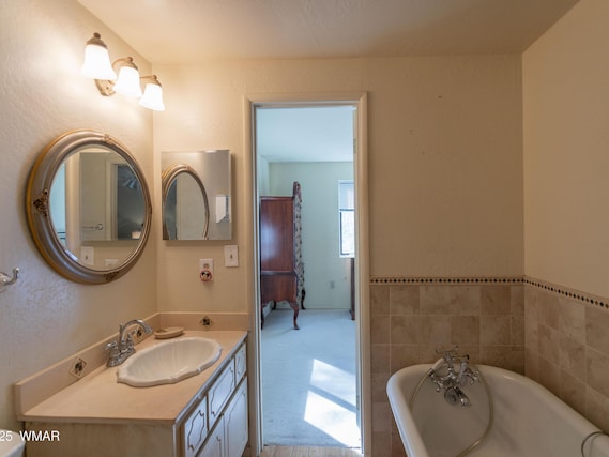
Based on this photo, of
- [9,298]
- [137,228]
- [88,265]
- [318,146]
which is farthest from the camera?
[318,146]

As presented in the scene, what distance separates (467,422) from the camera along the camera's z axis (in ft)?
4.94

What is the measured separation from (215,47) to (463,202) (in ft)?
5.25

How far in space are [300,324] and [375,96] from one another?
3.14 metres

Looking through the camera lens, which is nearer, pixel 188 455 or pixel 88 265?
pixel 188 455

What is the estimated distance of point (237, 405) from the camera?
1563 mm

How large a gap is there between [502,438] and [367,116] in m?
1.80

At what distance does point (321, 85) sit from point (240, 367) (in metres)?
1.64

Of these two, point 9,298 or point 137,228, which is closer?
point 9,298

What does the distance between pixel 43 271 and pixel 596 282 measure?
7.11ft

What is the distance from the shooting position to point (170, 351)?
5.08ft

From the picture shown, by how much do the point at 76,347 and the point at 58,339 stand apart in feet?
0.31

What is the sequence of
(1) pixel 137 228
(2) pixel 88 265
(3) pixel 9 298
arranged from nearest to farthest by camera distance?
1. (3) pixel 9 298
2. (2) pixel 88 265
3. (1) pixel 137 228

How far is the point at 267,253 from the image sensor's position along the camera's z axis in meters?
3.78

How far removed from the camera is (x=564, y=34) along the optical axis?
133 cm

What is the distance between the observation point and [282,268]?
3776mm

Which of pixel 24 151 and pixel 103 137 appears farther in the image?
pixel 103 137

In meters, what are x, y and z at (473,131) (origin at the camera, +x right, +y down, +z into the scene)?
(0.95, -0.54, 1.64)

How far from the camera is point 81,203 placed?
1302mm

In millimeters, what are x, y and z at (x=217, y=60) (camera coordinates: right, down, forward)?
(-495, -968, 1742)

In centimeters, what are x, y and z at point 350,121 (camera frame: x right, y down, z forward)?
(46, -106, 294)

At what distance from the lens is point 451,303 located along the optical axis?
164cm

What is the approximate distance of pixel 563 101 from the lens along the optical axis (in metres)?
1.33
